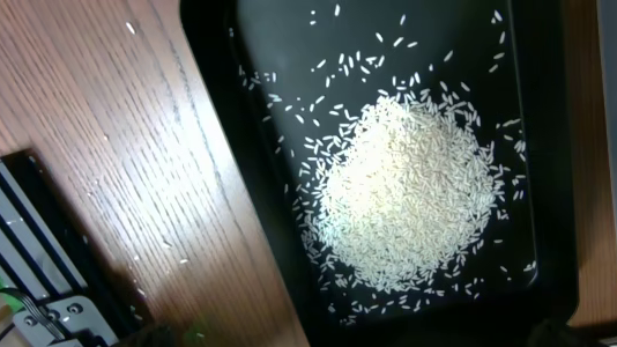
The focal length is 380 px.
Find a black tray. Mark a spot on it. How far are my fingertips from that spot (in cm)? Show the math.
Where the fingertips would meet: pixel (346, 342), depth ≈ 9.5 cm
Black tray: pixel (467, 329), depth ≈ 29.7 cm
Forward = object depth - fingertip depth = 29.7 - 9.5 = 20.2 cm
Right of the fingertips ≈ 9.4 cm
Down from the fingertips ≈ 6.1 cm
Total distance = √(forward² + right² + down²) = √(20.2² + 9.4² + 6.1²) = 23.1 cm
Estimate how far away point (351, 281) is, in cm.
29.2
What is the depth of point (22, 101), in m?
0.247
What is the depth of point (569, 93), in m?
0.228
